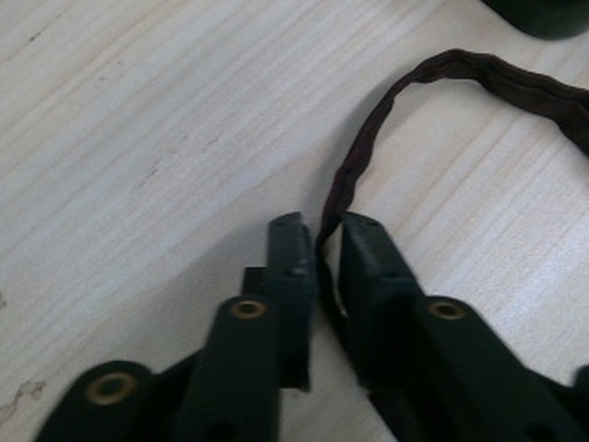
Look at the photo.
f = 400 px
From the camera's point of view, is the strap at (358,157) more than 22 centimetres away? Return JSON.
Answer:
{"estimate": false}
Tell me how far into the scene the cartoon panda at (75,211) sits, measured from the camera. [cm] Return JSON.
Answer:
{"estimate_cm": null}
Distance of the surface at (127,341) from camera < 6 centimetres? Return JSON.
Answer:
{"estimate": false}
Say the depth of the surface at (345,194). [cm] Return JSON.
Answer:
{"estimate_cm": 11.3}
